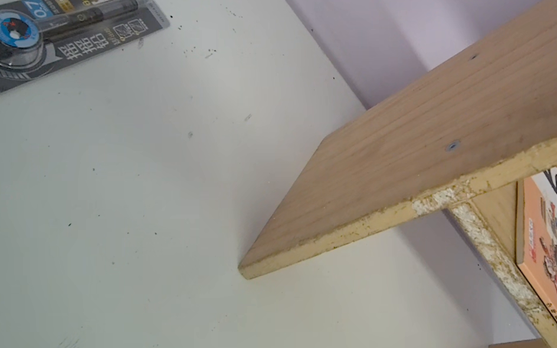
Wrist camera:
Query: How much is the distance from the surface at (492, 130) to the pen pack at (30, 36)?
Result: roughly 318 mm
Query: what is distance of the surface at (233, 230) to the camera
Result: roughly 372 mm
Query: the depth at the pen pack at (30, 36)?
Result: roughly 309 mm
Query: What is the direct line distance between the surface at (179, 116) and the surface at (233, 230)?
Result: roughly 108 mm
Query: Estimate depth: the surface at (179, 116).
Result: roughly 377 mm
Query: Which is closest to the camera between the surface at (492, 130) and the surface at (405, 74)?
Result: the surface at (492, 130)
